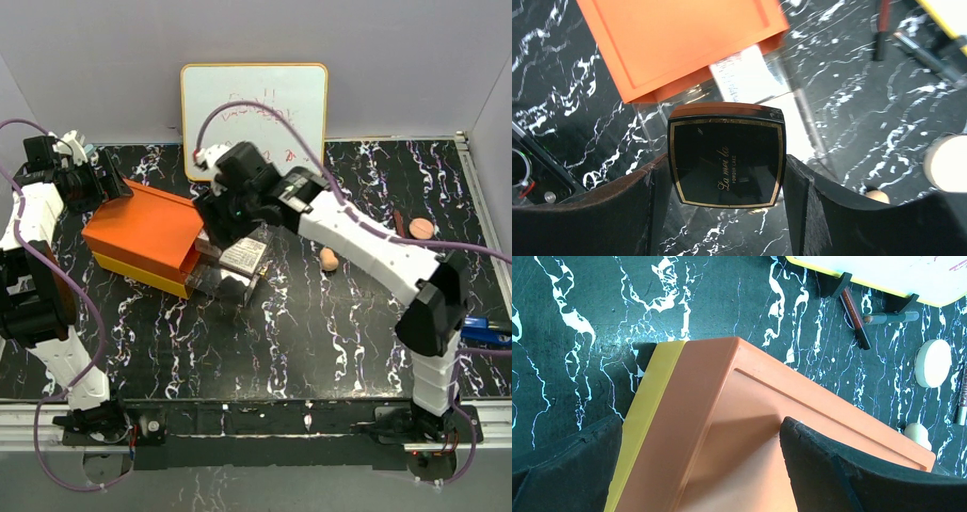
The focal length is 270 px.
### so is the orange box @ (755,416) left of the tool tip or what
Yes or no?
no

